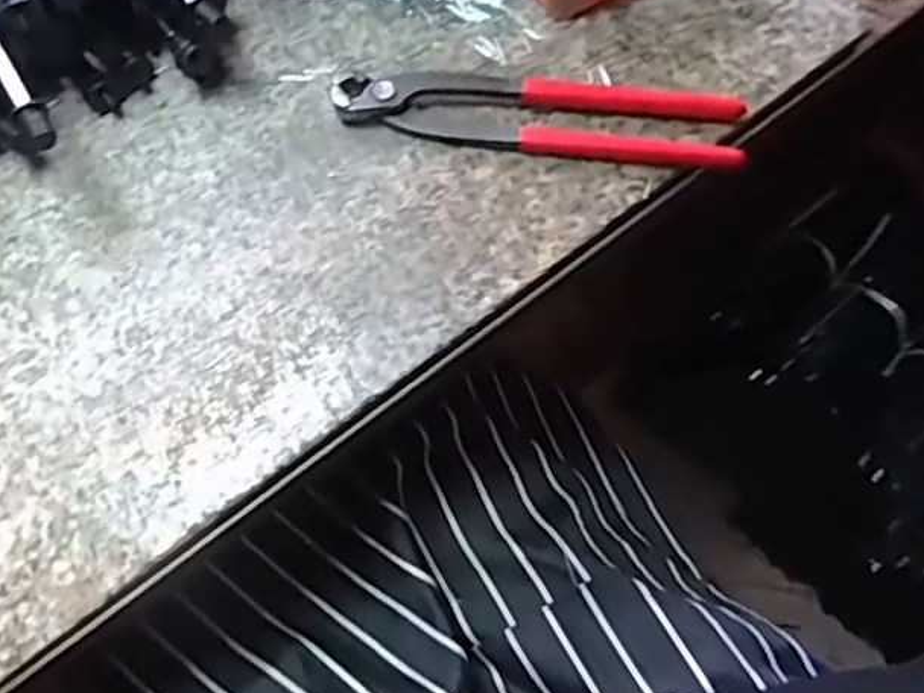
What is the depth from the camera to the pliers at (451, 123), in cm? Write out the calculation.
Edge pixels: (334, 107), (740, 149)
True size across the view ≈ 19.8 cm
Size in the image = √((740 − 334)² + (149 − 107)²) = 408 px
Focal length ≈ 860 px
Distance = focal length × true size ÷ size in the image = 860 × 19.8 ÷ 408 = 41.7 cm
